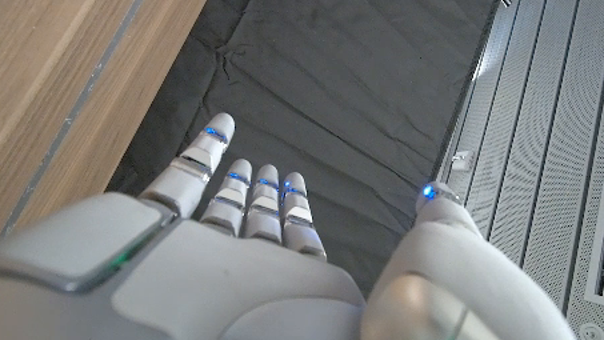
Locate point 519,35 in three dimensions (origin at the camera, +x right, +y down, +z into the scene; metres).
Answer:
(1.493, -0.854, 1.923)

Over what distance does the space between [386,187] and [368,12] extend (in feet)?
1.669

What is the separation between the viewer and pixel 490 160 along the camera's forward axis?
1752 millimetres

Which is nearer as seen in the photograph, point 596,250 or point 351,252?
point 351,252

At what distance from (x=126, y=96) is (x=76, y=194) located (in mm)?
146

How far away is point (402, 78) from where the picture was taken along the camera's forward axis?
0.956 metres

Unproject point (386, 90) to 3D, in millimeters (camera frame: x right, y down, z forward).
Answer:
(274, -240, 939)

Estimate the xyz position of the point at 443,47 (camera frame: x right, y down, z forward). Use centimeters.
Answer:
(49.9, -39.9, 100.5)

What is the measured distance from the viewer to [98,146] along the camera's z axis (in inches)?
17.21

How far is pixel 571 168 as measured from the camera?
4.274 feet

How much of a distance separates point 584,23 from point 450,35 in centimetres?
118.0

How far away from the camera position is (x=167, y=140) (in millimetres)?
682

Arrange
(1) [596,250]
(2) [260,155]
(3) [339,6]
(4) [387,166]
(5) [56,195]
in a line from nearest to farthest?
(5) [56,195] < (2) [260,155] < (3) [339,6] < (4) [387,166] < (1) [596,250]

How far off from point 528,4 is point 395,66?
1.787 m

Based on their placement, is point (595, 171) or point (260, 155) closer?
point (260, 155)

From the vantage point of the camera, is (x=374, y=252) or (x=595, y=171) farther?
(x=595, y=171)

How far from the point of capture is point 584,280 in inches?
43.46

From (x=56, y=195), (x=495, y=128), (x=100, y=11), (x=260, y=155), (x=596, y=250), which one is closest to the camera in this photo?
(x=100, y=11)

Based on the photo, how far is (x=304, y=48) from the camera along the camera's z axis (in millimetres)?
831

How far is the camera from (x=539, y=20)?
1812mm

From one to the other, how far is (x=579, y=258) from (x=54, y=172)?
1.665m

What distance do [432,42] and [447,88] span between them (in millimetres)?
159

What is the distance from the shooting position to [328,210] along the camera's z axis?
2.849 feet
